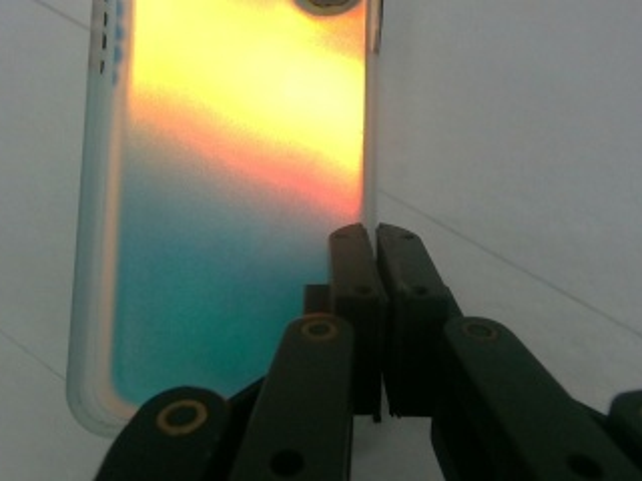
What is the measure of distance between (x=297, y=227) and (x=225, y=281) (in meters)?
0.021

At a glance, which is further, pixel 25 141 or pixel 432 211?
pixel 25 141

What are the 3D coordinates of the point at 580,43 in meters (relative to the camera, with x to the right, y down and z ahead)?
(0.067, -0.051, 0.110)

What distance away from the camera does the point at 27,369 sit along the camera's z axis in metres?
0.131

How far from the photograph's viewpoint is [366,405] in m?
0.076

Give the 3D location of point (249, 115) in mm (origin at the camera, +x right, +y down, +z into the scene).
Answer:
(-17, -30, 103)

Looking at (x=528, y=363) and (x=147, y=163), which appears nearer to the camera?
(x=528, y=363)

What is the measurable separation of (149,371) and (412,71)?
101 millimetres

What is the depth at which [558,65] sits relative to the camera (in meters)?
0.111

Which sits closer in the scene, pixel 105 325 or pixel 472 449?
pixel 472 449

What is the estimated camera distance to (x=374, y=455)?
0.111 m

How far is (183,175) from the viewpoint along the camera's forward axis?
0.346 ft

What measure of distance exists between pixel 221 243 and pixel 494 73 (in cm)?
8.3

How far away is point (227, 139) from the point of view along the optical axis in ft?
0.340

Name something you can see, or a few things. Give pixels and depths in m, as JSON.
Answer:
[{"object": "phone case", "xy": [227, 201], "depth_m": 0.102}]

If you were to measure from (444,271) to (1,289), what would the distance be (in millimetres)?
131

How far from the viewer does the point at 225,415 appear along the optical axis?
57 millimetres

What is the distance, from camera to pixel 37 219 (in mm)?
134
